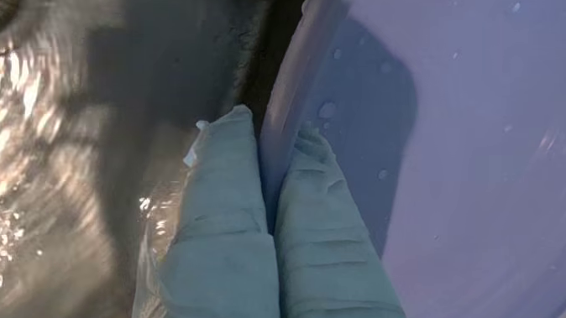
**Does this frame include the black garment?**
No

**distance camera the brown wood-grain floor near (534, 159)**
I don't see a brown wood-grain floor.

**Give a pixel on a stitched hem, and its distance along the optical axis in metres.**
There isn't a stitched hem in this view.

**dist the lavender plate near (509, 111) to the spot at pixel (504, 210)?**
Around 0.041m, point to point.

